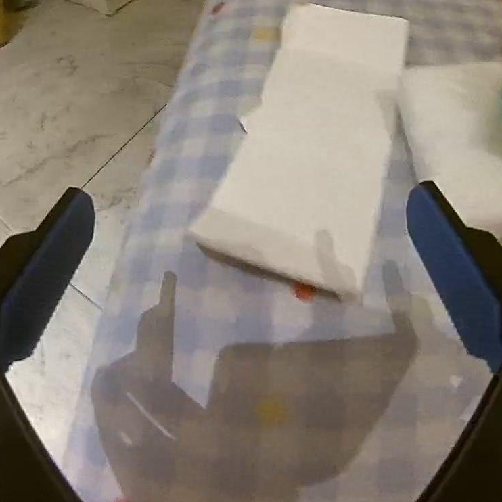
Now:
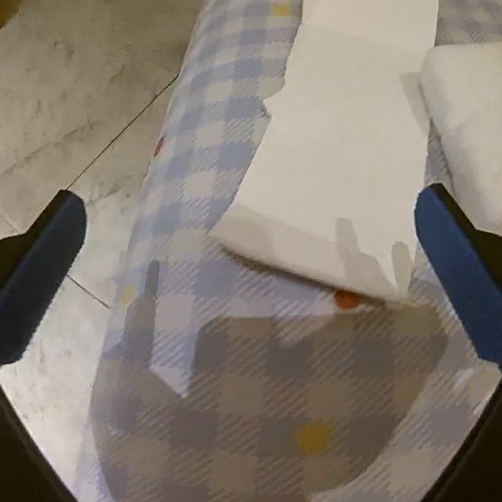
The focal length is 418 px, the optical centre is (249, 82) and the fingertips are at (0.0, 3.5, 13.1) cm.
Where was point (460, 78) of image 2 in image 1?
[429, 95]
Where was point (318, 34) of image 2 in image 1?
[295, 56]
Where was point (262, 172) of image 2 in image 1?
[240, 180]
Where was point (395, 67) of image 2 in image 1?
[367, 85]
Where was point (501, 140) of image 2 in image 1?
[465, 152]
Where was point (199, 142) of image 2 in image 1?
[184, 152]
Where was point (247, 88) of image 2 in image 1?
[228, 106]
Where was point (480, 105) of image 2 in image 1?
[446, 120]
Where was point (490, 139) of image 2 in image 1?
[454, 151]
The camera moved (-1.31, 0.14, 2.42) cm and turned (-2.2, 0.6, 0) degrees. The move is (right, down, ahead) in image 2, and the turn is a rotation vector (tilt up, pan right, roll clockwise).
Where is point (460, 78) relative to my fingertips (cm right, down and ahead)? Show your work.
In image 1: (429, 95)
Lens distortion: too large to triangulate
Depth ≈ 19.1 cm
Right of the camera ≈ 10.6 cm
Down from the camera ≈ -0.2 cm
From the fingertips = (right, down, depth) - fingertips = (10.6, -0.2, 19.1) - (0.0, 3.5, 13.1) = (10.6, -3.7, 6.0) cm
Between the fingers? no
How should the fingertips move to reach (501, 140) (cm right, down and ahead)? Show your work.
In image 1: (465, 152)
Lens distortion: too large to triangulate
Depth ≈ 15.7 cm
Right of the camera ≈ 11.0 cm
Down from the camera ≈ 2.5 cm
From the fingertips = (right, down, depth) - fingertips = (11.0, 2.5, 15.7) - (0.0, 3.5, 13.1) = (11.0, -1.0, 2.6) cm
Between the fingers? no
